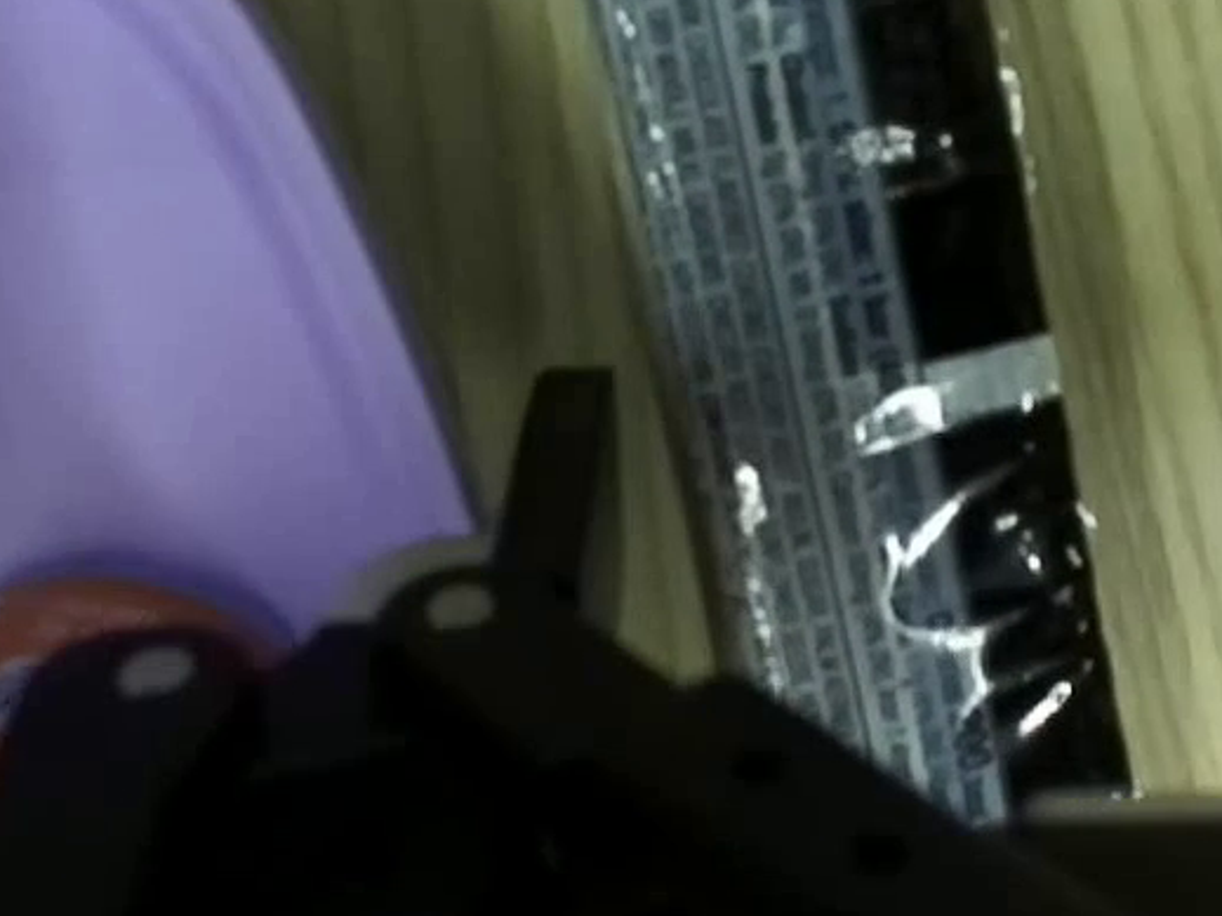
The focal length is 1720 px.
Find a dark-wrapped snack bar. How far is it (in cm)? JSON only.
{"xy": [818, 180], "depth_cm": 15.9}
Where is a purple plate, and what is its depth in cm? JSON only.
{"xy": [12, 88], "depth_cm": 17.8}
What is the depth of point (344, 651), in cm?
11.4
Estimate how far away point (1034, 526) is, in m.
0.17
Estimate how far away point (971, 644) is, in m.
0.17
